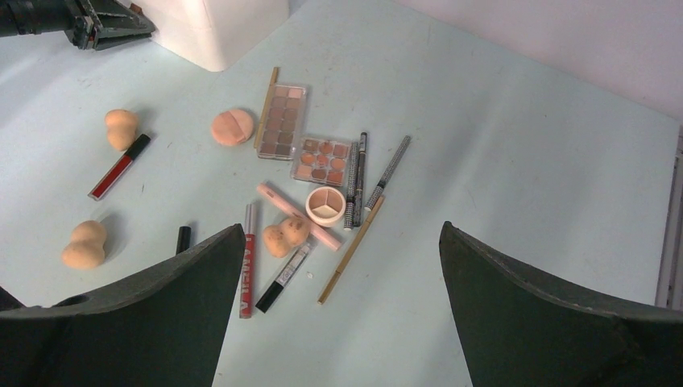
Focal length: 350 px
For someone standing opposite the camera and facing it, is the round compact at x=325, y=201 to their right or left of the makeup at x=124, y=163? Format: JSON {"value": "left"}
Which direction, right or left, should a viewer glance to move from the round compact over to the makeup in this picture? Format: JSON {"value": "left"}
